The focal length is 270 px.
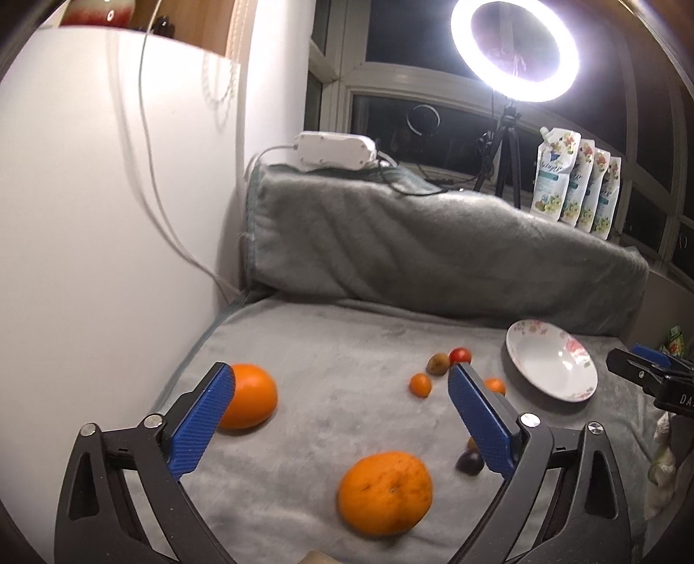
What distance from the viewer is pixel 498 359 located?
0.333m

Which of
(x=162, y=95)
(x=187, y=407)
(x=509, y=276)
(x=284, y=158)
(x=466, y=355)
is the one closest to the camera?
(x=187, y=407)

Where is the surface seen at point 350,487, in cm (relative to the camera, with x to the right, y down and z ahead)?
(0.6, 14.3, 15.3)

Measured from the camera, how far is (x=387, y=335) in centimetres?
37.2

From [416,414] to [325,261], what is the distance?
0.840 ft

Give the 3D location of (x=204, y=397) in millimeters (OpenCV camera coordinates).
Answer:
(-49, 39, 81)

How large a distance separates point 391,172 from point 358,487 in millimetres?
371

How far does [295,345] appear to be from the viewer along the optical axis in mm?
343

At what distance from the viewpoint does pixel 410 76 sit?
0.790m

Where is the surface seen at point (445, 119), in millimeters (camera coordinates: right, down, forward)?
(438, -716, 907)

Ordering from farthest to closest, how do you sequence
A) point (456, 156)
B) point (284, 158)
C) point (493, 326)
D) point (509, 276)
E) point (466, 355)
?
point (456, 156)
point (284, 158)
point (493, 326)
point (509, 276)
point (466, 355)

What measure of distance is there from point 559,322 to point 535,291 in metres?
0.114

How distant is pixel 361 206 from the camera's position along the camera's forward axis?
0.356 m

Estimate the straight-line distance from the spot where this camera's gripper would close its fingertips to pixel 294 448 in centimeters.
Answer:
14.9

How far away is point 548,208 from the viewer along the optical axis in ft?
1.495

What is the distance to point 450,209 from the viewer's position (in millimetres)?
332

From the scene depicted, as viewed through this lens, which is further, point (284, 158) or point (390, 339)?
point (284, 158)

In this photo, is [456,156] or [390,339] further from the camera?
[456,156]

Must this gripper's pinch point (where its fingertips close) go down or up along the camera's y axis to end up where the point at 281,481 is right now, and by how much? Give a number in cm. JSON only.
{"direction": "down", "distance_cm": 13.2}

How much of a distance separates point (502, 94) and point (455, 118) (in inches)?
27.46

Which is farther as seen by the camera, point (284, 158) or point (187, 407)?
point (284, 158)

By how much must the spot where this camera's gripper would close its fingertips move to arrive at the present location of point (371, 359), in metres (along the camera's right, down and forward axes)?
(0.038, 0.056, 0.201)

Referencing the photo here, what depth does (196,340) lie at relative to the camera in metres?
0.329

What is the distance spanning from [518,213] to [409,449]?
35.4 cm

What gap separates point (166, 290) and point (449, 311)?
0.403 m

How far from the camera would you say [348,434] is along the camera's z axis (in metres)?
0.235

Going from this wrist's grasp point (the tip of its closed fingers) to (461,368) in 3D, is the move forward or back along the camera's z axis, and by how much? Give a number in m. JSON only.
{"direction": "back", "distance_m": 0.029}
